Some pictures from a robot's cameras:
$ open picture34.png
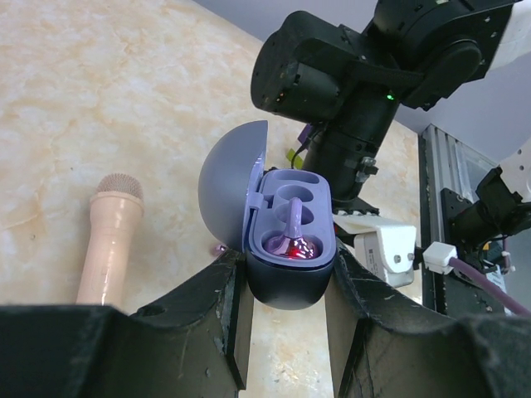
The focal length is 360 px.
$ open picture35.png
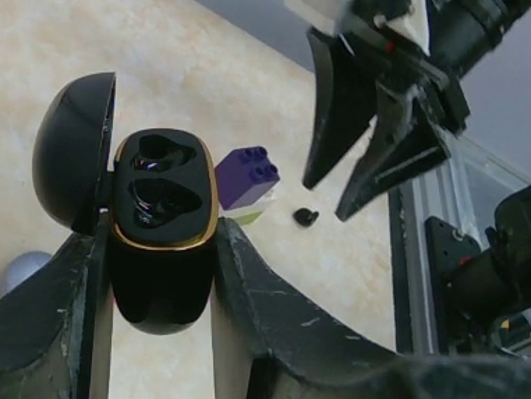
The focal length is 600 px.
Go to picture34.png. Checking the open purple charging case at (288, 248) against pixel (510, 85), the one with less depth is the open purple charging case at (288, 248).
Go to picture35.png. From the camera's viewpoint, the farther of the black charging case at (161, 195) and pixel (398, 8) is pixel (398, 8).
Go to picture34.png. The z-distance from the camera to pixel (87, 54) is fifty centimetres.
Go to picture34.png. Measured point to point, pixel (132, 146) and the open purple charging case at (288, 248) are thirty-eight centimetres apart.
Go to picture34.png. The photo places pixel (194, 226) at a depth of forty-one centimetres.
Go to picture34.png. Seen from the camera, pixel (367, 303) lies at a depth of eight centimetres.
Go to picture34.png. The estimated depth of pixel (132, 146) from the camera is forty-four centimetres.
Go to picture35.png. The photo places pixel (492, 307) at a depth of sixty centimetres.
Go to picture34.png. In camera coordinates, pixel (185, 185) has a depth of forty-four centimetres.
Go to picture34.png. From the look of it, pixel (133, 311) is thirty-three centimetres from the camera.
